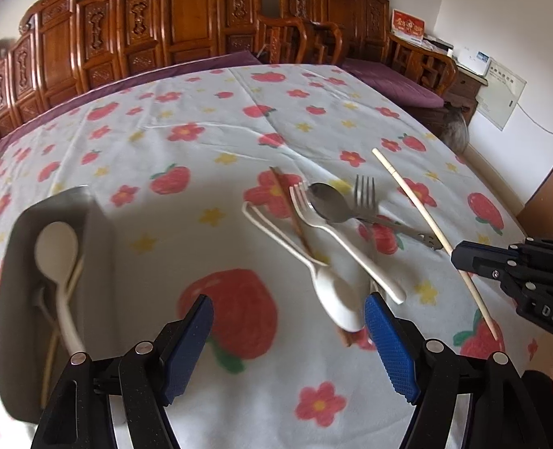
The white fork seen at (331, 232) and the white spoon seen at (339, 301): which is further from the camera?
the white fork

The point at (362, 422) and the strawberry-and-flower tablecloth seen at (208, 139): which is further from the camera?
the strawberry-and-flower tablecloth seen at (208, 139)

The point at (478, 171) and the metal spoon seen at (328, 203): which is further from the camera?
the point at (478, 171)

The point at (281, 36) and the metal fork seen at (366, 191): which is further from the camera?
the point at (281, 36)

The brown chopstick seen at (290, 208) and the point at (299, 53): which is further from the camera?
the point at (299, 53)

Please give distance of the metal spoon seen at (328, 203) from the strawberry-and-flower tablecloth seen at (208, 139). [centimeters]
approximately 19.4 centimeters

